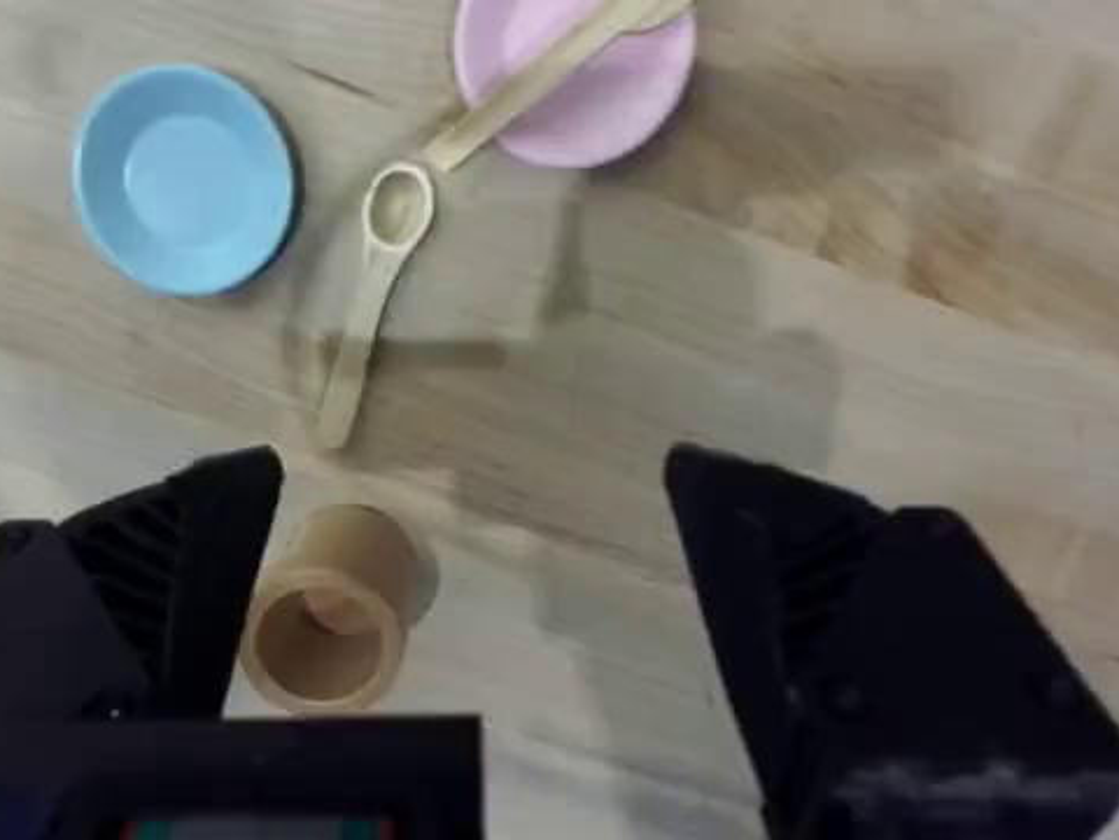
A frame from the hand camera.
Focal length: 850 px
Can you estimate how wide the blue plate @ (183, 171) actually is? Round it. Say it as you would aloud.
=> Eight centimetres
What depth would a depth sensor at the camera report for the spoon @ (399, 197)? Round it. Say it as you would aloud.
=> Thirty-one centimetres
Please give distance of the pink plate @ (602, 115) from the spoon @ (399, 197). Round it. Say it as you would aloud.
=> Eight centimetres
